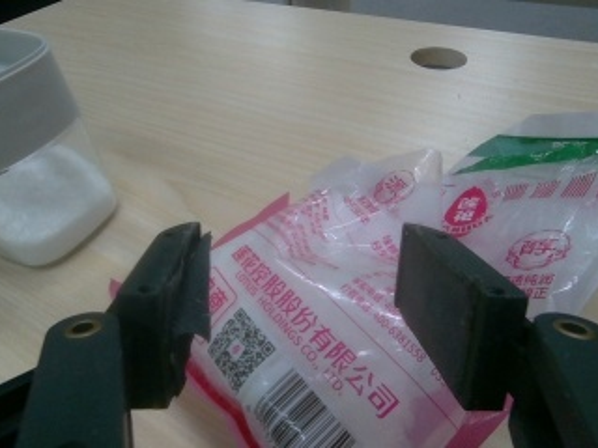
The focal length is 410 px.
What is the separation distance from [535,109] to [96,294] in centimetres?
33.1

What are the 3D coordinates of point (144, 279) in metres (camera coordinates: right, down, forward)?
(-0.028, 0.010, 0.072)

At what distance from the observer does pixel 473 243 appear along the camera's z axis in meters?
0.174

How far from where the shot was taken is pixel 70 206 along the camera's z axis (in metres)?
0.216

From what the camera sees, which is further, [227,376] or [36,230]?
[36,230]

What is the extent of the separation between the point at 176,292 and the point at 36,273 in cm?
19.3

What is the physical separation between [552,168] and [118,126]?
30.2 cm

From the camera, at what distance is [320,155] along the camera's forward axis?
0.946 ft

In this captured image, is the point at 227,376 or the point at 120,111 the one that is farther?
the point at 120,111

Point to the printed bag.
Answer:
[391,280]

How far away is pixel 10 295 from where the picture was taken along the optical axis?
0.690 feet

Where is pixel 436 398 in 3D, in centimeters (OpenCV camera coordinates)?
(3.9, 5.0, 11.9)

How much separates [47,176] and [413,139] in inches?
9.30

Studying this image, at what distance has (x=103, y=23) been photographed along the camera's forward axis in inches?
19.87

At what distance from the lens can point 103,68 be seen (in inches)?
16.13

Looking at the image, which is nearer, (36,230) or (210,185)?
(36,230)

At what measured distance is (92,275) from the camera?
0.219 m

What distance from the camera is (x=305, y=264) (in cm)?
15.1
